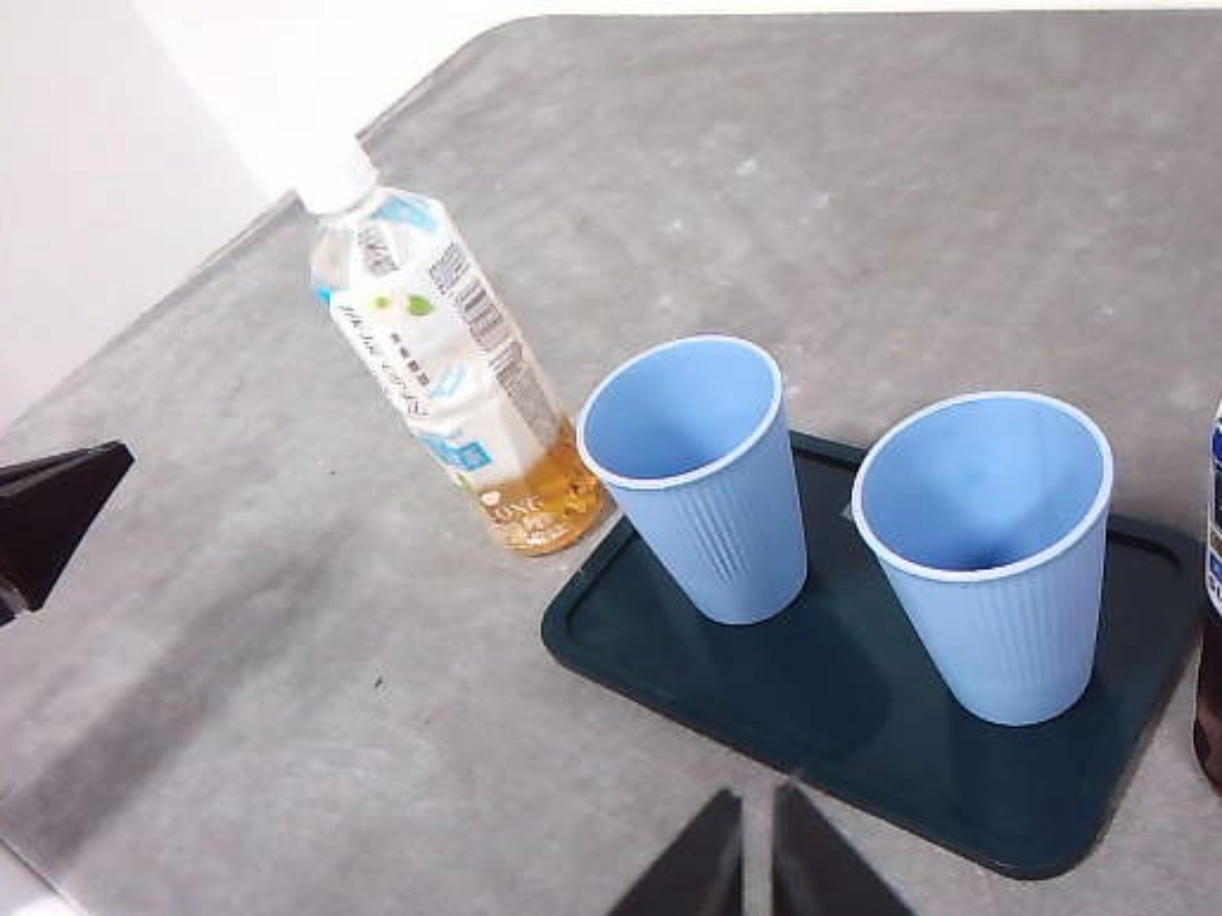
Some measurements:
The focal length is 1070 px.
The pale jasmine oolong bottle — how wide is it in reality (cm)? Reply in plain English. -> Roughly 6.3 centimetres.
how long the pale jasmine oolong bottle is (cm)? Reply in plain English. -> Best guess, 20.5 centimetres.
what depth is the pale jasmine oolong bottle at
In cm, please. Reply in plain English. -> Looks like 44.9 centimetres.
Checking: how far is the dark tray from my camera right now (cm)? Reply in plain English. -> It's 42.2 centimetres away.
